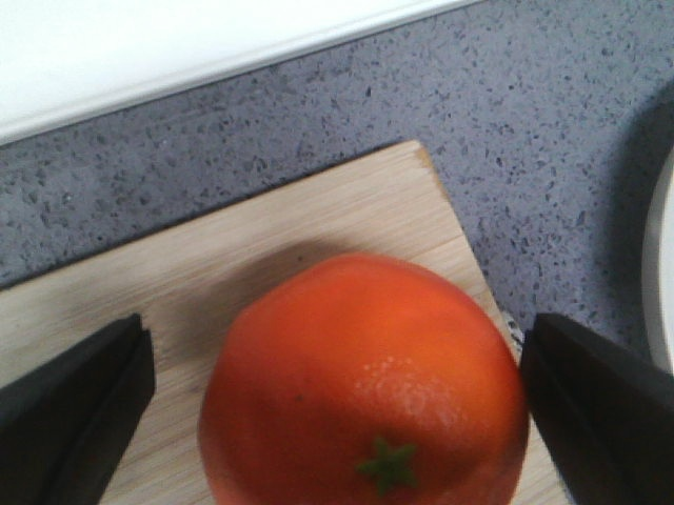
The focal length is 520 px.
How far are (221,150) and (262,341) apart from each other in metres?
0.085

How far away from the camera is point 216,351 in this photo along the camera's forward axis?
141 millimetres

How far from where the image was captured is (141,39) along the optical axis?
0.535 feet

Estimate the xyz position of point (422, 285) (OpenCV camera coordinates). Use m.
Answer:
(0.017, 0.011, 0.105)

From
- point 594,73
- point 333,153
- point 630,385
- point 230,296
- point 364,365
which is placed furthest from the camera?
point 594,73

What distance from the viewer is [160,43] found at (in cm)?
16.4

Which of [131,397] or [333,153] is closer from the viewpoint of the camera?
[131,397]

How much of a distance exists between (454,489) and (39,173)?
139mm

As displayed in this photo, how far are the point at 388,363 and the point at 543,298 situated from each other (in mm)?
113

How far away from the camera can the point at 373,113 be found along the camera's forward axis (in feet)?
0.590

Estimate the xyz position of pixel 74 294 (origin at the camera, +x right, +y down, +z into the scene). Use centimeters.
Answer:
(-6.9, 1.7, 13.5)

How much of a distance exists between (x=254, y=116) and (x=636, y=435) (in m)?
0.138

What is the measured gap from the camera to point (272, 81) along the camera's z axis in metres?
0.174

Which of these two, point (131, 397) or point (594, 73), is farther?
point (594, 73)

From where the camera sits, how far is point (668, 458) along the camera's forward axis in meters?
0.062

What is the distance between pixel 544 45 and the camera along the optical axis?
0.200 m

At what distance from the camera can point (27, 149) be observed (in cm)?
15.3

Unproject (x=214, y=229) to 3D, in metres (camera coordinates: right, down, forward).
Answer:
(-0.035, 0.000, 0.145)

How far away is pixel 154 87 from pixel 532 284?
0.140 metres

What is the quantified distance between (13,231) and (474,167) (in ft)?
0.485

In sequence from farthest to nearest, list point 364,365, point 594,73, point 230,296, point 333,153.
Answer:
point 594,73 → point 333,153 → point 230,296 → point 364,365

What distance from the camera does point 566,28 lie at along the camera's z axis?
20.4 cm
